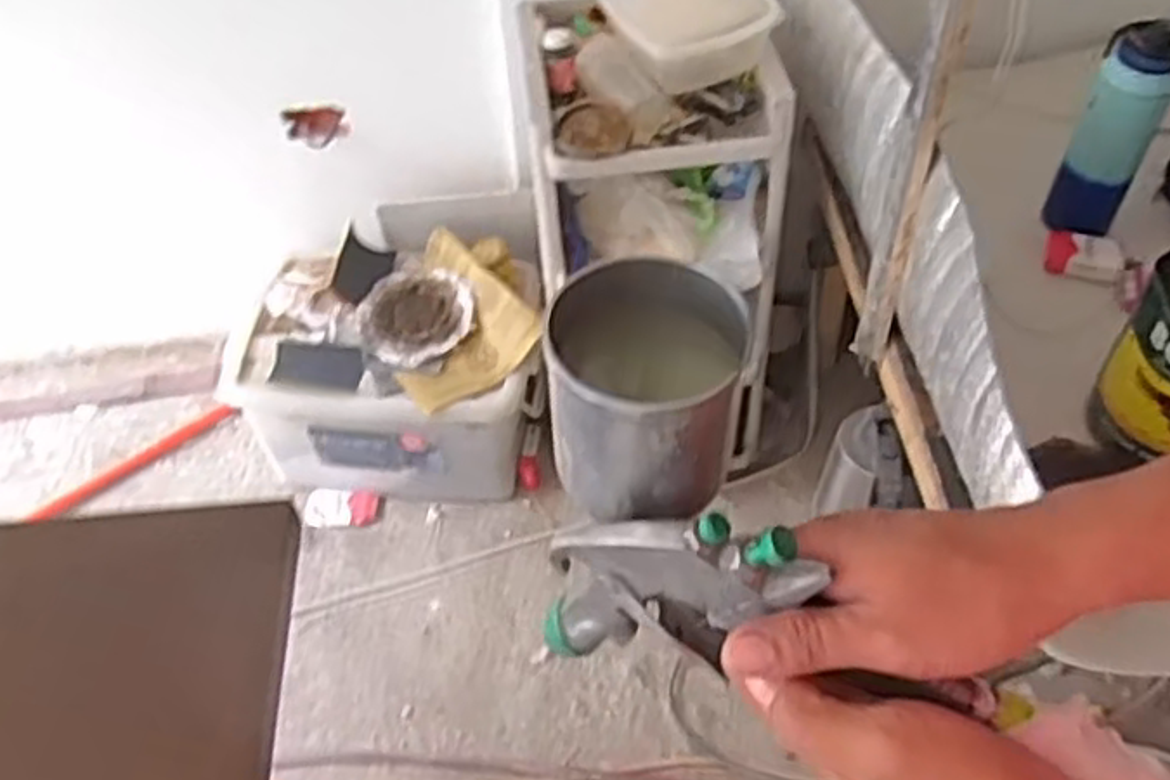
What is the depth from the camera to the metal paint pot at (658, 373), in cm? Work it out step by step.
Edges: (645, 257), (645, 519)
Physical size parallel to the image plane ~ 10.4 cm
Size in pixels = 519 - 257 = 262 px
Focal length ~ 1080 px
Distance from the camera = focal length * physical size / size in pixels = 1080 * 10.4 / 262 = 42.9 cm
